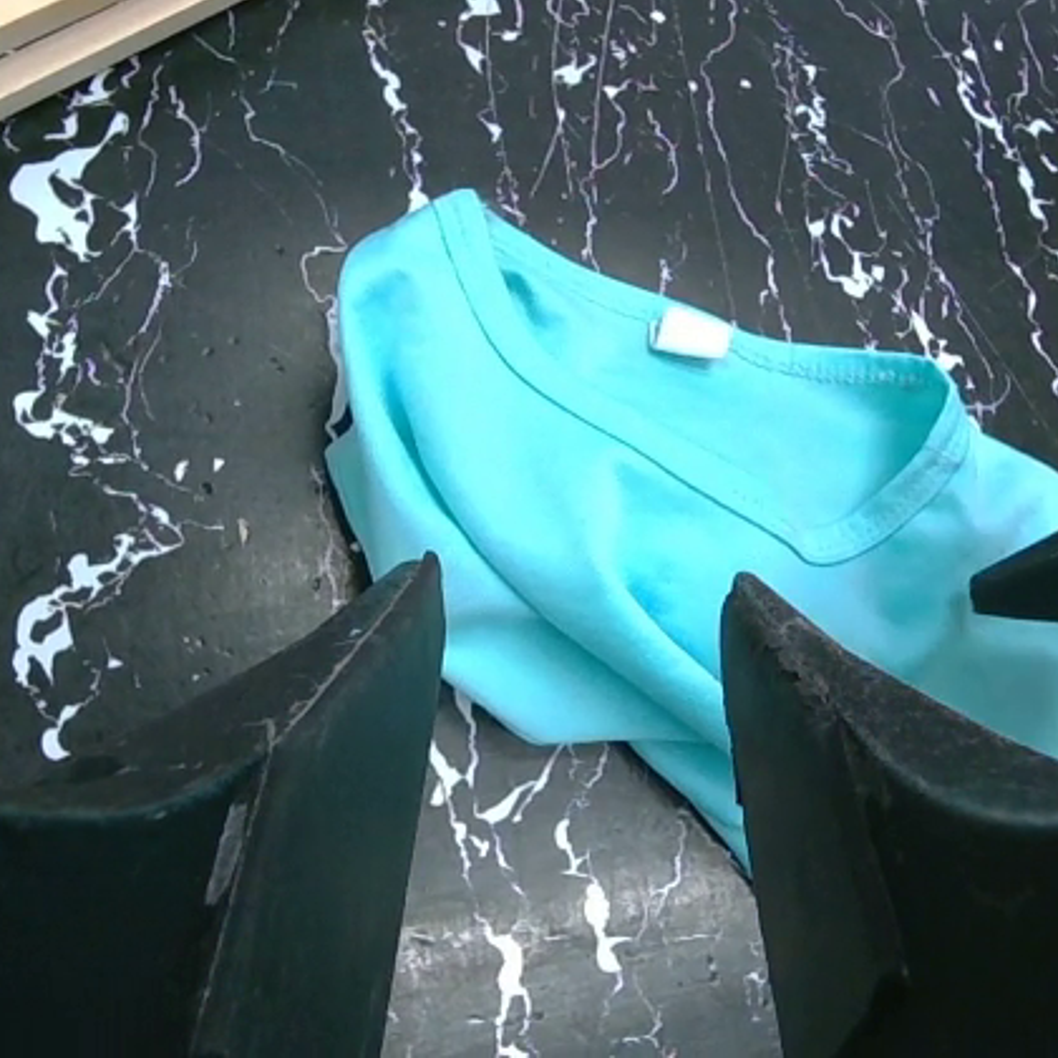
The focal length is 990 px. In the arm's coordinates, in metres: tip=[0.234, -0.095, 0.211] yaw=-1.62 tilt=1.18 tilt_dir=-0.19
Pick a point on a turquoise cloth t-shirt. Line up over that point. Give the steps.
Turquoise cloth t-shirt: pixel (593, 479)
Spot straight below the gripper: (393, 673)
Error right in the image ≈ 0.044 m
Error up in the image ≈ 0.052 m
Image right, in the arm's axes = (cos(yaw), sin(yaw)) = (cos(-1.62), sin(-1.62)) = (-0.049, -0.999)
Image up, in the arm's axes = (-sin(yaw), cos(yaw)) = (0.999, -0.049)
Move = error right · image right + error up · image up = 0.044 · (-0.049, -0.999) + 0.052 · (0.999, -0.049) = (0.050, -0.047) m
Target = tip + move = (0.234, -0.095) + (0.050, -0.047) = (0.284, -0.142) m
Length of the move = √(0.050² + (-0.047)²) = 0.069 m
Lined up already (within 0.02 m)? 0.069 ≥ 0.02, so no
